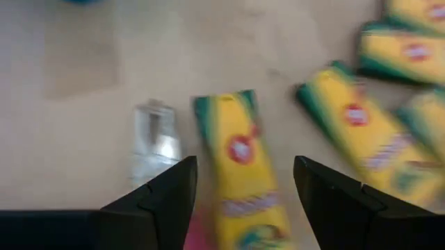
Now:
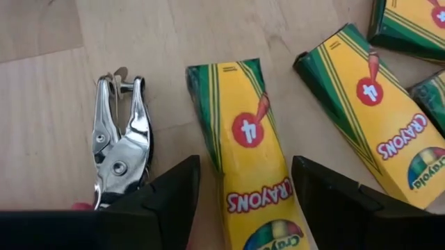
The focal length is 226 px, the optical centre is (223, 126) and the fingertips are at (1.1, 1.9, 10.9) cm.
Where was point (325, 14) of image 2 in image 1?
[317, 52]
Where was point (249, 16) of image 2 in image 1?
[253, 55]
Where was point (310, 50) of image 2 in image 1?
[305, 82]
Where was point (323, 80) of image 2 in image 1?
[316, 106]
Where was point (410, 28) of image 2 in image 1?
[389, 63]
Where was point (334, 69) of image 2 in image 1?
[324, 97]
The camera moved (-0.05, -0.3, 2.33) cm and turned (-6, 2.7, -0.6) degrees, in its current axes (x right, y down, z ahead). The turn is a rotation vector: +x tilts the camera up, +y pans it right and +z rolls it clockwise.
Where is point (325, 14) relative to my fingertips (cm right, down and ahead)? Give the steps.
In image 1: (317, 52)
Lens distortion: small
Corrected for the turn = (317, 52) rotated by (6, -2.7, 0.6) degrees = (309, 27)
Parallax in x = 309 - 325 = -16 px
Pixels from centre = 309 - 223 = 86 px
Depth = (focal length * move right - pixels from centre * move ahead) / parallax = (226 * (-0.05) - 86 * 2.33) / (-16) = (-11.3 - 200.38) / (-16) = -211.68 / (-16) = 13.2 cm
Right of the camera = (x - centre x) * depth / focal length = (325 - 223) * 13.2 / 226 = 6.0 cm
Down from the camera = (y - centre y) * depth / focal length = (14 - 126) * 13.2 / 226 = -6.5 cm
Offset = (right, down, depth) - fingertips = (6.0, -6.5, 13.2) - (1.1, 1.9, 10.9) = (4.9, -8.4, 2.3) cm
Is that point where the fingertips would close? no
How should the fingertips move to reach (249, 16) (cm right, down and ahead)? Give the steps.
In image 1: (253, 55)
Lens distortion: small
Corrected for the turn = (253, 55) rotated by (6, -2.7, 0.6) degrees = (244, 29)
Parallax in y = 29 - 16 = 13 px
Pixels from centre = 29 - 126 = -97 px
Depth = (focal length * move down - pixels from centre * move ahead) / parallax = (226 * (-0.3) - (-97) * 2.33) / 13 = (-67.8 - (-226.01)) / 13 = 158.21 / 13 = 12.2 cm
Right of the camera = (x - centre x) * depth / focal length = (249 - 223) * 12.2 / 226 = 1.4 cm
Down from the camera = (y - centre y) * depth / focal length = (16 - 126) * 12.2 / 226 = -5.9 cm
Offset = (right, down, depth) - fingertips = (1.4, -5.9, 12.2) - (1.1, 1.9, 10.9) = (0.3, -7.8, 1.3) cm
Is that point where the fingertips would close? no
